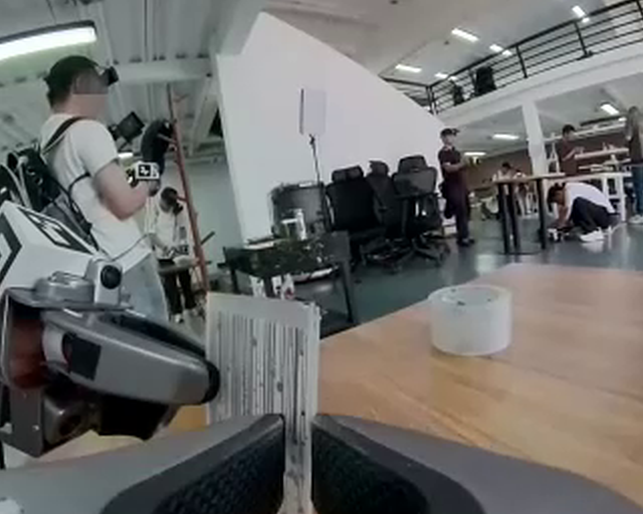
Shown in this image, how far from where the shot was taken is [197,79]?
111.05 inches

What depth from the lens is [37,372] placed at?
131mm

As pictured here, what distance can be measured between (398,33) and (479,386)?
18.251 ft

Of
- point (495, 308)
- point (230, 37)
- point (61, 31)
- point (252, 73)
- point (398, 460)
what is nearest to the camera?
point (398, 460)

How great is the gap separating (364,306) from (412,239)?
1.417 meters

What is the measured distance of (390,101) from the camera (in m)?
3.889

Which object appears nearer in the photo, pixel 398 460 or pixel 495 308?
pixel 398 460

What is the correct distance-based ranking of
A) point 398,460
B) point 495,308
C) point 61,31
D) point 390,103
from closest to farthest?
point 398,460 → point 495,308 → point 61,31 → point 390,103

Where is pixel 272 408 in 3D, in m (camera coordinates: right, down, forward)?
(-0.019, 0.061, 0.113)

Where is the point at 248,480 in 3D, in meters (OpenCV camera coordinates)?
(-0.021, 0.067, 0.076)

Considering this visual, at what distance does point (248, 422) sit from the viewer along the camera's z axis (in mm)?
94

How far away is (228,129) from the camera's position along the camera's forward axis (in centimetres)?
266.8

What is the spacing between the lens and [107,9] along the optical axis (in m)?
1.612

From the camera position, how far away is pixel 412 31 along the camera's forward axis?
4229mm

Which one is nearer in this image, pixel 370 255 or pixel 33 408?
pixel 33 408

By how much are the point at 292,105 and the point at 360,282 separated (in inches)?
78.61

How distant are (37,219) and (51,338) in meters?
0.100

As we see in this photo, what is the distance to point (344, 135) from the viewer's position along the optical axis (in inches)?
136.05

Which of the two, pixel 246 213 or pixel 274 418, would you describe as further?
pixel 246 213

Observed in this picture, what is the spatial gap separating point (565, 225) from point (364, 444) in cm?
405.2

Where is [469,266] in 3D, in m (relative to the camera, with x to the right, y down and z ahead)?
(1.374, 0.081, 2.697)

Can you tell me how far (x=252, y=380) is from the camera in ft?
0.395

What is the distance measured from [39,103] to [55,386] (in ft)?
13.568
